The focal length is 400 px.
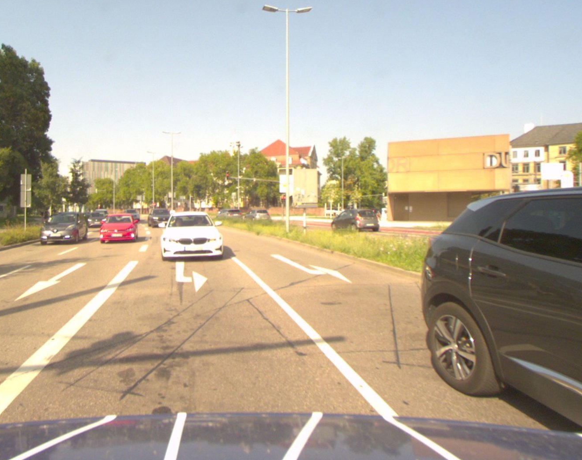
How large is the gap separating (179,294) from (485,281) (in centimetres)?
556

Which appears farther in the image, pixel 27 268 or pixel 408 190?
pixel 408 190

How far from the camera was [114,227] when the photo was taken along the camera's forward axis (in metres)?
17.8

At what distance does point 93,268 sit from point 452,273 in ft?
31.5

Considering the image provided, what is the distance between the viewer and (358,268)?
36.5 feet

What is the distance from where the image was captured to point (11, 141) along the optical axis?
30242mm

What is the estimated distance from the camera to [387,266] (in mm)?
10617

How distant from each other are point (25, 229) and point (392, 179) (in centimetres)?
3251

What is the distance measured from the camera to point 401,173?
41108mm

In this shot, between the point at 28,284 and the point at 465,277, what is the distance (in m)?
8.74

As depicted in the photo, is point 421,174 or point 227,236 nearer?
point 227,236

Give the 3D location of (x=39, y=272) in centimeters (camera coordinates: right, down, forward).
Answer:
(-687, 122, 970)

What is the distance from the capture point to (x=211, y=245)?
11999 millimetres

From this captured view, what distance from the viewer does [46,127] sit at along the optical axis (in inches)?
1286

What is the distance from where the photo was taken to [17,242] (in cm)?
1658

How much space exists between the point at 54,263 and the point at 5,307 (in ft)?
19.7

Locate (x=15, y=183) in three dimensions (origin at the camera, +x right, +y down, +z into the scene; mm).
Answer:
(-27272, -4610, 34122)

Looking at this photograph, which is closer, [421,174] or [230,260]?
[230,260]

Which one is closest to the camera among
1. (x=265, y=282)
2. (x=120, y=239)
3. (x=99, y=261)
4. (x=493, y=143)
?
(x=265, y=282)

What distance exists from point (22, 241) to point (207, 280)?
13848mm

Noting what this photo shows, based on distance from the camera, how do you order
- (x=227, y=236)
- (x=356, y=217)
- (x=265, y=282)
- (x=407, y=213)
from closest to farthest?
1. (x=265, y=282)
2. (x=227, y=236)
3. (x=356, y=217)
4. (x=407, y=213)

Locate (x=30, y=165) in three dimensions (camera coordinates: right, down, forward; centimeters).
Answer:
(-2611, -651, 3490)

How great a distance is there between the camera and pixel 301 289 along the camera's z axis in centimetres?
857
